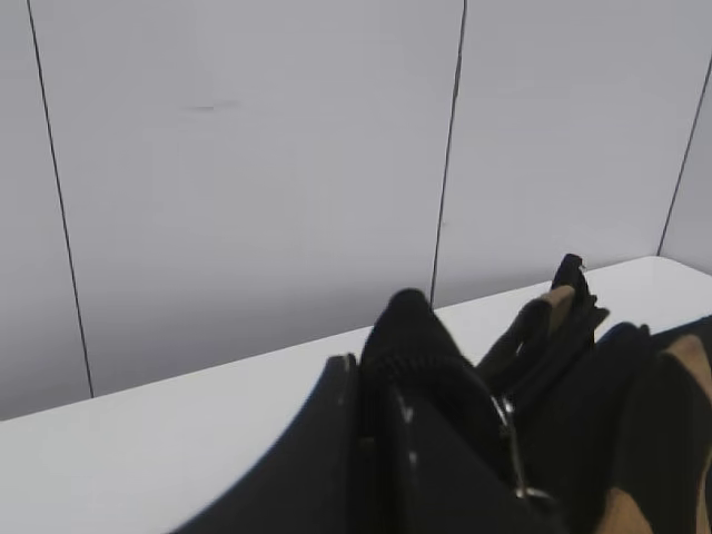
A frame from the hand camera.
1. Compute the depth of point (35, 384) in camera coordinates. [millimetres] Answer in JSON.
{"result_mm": 493}
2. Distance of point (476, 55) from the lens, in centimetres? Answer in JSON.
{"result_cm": 55.9}
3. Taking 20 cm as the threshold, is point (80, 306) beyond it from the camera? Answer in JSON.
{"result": true}
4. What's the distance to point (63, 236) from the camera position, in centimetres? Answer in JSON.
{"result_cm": 46.0}
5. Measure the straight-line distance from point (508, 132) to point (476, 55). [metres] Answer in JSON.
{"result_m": 0.099}
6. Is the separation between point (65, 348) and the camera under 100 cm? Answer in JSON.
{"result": true}
